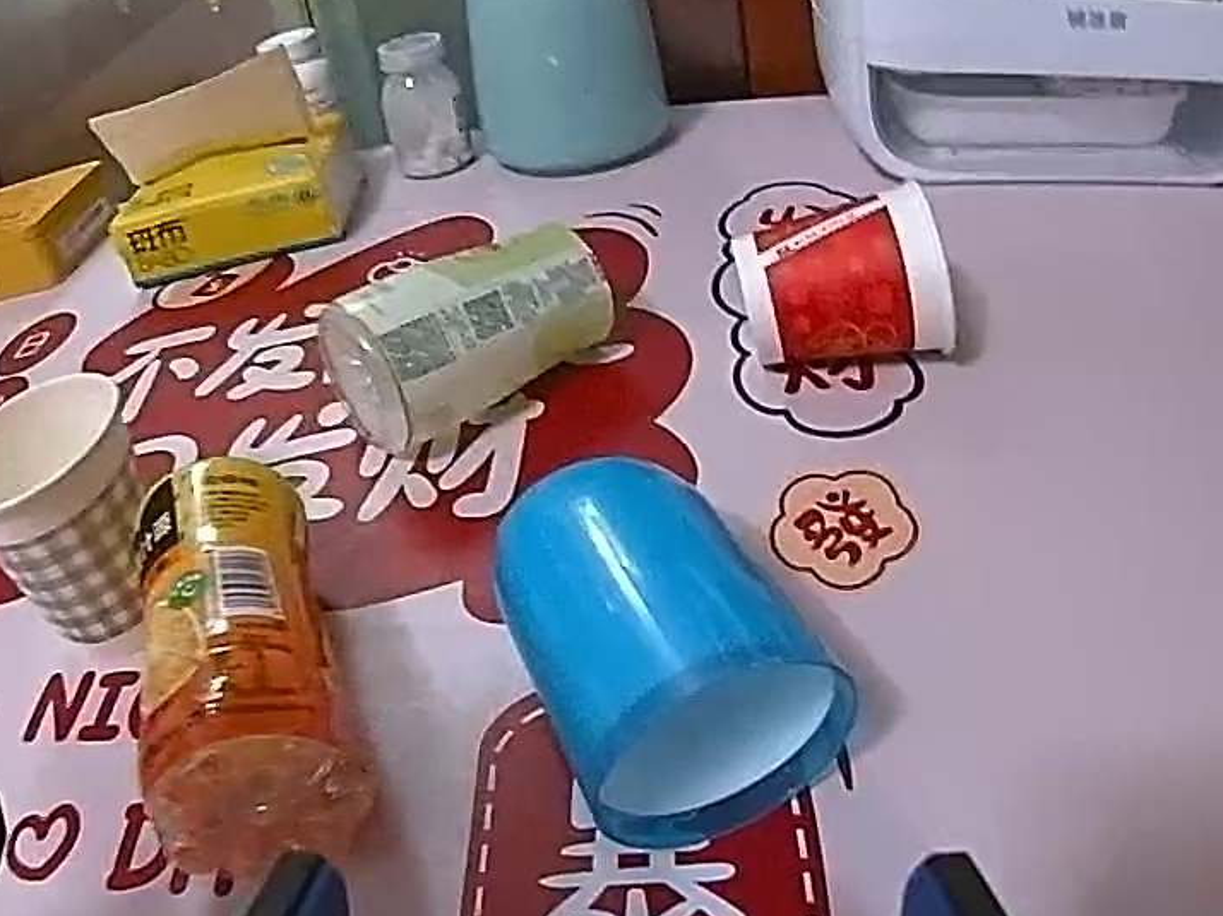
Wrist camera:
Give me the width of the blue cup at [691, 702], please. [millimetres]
64 mm
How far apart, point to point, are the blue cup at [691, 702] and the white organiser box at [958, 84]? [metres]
0.394 m
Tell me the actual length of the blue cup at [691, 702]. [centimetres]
10.9 cm
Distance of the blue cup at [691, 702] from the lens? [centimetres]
24.3 cm
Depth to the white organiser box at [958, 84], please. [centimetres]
46.9 cm
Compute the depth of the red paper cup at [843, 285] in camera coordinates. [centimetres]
37.2 cm
